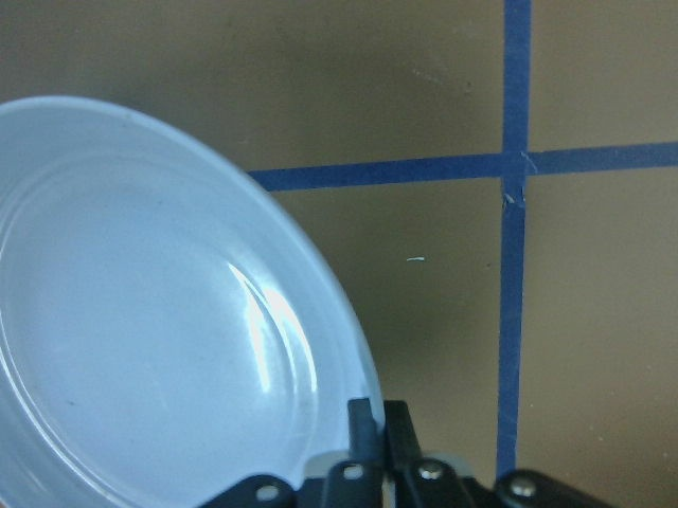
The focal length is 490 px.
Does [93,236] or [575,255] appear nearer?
[93,236]

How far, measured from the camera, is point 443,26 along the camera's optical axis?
192 mm

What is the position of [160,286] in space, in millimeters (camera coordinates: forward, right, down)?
(179, -66, 12)

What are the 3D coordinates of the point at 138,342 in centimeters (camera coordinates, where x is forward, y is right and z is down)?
(18.5, -7.6, 3.3)

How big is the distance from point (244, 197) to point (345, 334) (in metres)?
0.057

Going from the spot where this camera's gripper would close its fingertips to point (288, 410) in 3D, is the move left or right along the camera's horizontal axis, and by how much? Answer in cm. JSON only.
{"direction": "left", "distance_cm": 3.1}

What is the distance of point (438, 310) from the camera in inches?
9.20

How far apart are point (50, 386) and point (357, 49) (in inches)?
7.20

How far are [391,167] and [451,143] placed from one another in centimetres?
2.7

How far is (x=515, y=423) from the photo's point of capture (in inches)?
9.82

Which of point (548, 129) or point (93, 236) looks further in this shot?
point (548, 129)

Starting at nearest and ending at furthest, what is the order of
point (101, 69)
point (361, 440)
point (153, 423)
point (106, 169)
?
point (361, 440) → point (106, 169) → point (153, 423) → point (101, 69)

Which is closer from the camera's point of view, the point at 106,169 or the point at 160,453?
the point at 106,169

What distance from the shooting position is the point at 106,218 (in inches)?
6.91

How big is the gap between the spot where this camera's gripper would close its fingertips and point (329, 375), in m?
0.025

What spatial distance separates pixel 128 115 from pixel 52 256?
64 millimetres

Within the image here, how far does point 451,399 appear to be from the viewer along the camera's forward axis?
249 mm

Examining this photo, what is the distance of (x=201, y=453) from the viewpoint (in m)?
0.192

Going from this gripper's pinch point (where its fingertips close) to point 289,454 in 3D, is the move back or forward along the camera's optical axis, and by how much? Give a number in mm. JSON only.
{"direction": "forward", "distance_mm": 25}

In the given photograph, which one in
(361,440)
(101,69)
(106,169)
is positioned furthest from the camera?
(101,69)

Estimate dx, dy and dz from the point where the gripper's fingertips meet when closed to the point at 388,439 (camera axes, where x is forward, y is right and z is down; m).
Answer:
(-0.026, 0.001, -0.007)

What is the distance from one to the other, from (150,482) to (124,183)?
0.121m

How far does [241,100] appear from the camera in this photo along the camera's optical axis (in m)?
0.212

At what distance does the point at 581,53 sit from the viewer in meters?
0.189

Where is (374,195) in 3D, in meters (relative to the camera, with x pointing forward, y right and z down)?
(0.219, 0.015, -0.026)

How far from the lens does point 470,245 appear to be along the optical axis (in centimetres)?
22.1

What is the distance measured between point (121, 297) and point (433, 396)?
15.5 centimetres
